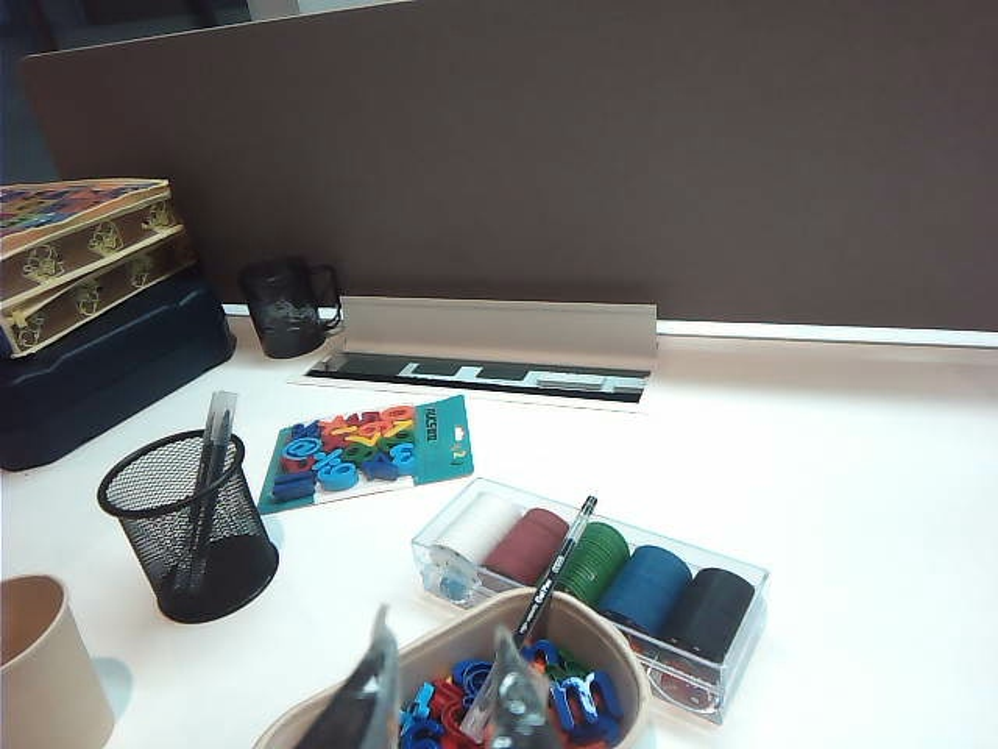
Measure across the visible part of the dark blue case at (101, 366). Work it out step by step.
True size: about 10.2 cm
Edges: (81, 326), (126, 417)
Apparent size = sqrt((126 - 81)^2 + (417 - 326)^2) = 102 px
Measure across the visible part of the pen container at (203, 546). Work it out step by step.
True size: about 12.7 cm
Edges: (153, 443), (246, 603)
Apparent size = sqrt((246 - 153)^2 + (603 - 443)^2) = 185 px
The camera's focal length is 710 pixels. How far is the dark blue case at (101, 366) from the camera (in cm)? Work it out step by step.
Distance from the camera = focal length * true size / apparent size = 710 * 10.2 / 102 = 71.0 cm
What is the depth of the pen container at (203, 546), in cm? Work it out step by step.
Distance from the camera = focal length * true size / apparent size = 710 * 12.7 / 185 = 48.7 cm
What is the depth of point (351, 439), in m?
0.626
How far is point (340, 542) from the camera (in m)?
0.528
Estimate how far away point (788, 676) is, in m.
0.383
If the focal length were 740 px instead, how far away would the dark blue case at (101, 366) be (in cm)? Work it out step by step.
Distance from the camera = focal length * true size / apparent size = 740 * 10.2 / 102 = 74.0 cm
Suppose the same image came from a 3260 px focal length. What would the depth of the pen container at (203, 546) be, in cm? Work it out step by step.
Distance from the camera = focal length * true size / apparent size = 3260 * 12.7 / 185 = 223.8 cm
